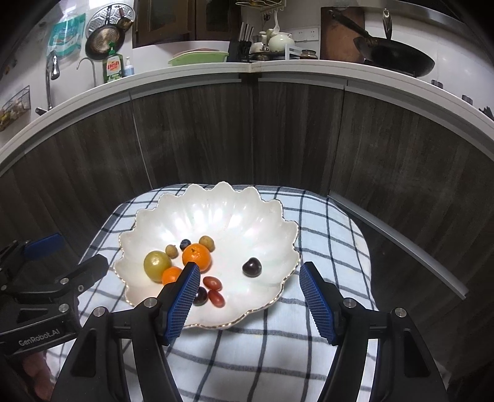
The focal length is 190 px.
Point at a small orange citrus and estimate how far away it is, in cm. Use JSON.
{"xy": [196, 253], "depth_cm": 27.5}
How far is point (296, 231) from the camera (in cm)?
27.0
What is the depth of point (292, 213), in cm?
39.9
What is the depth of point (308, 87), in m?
0.445
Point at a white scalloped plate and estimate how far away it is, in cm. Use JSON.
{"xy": [246, 226], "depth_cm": 35.4}
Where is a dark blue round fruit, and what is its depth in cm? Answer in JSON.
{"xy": [253, 268], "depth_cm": 27.1}
